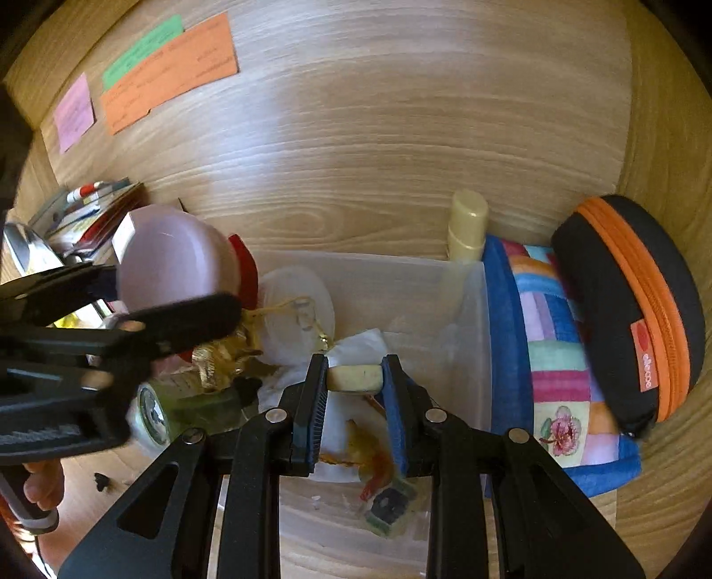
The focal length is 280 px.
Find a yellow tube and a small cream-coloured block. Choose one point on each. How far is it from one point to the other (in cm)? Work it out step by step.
Yellow tube: at (465, 227), depth ≈ 16.2 cm
Small cream-coloured block: at (356, 377), depth ≈ 11.5 cm
Gap in the image plane ≈ 10.6 cm
Depth gap = 16.2 − 11.5 = 4.7 cm
Straight-line distance = √(gap in the image plane² + depth gap²) = √(10.6² + 4.7²) = 11.6 cm
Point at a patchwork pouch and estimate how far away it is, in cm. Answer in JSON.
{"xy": [556, 356], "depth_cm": 11.3}
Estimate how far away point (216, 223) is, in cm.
26.5
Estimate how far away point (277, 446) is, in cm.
7.0
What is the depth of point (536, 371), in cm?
11.3
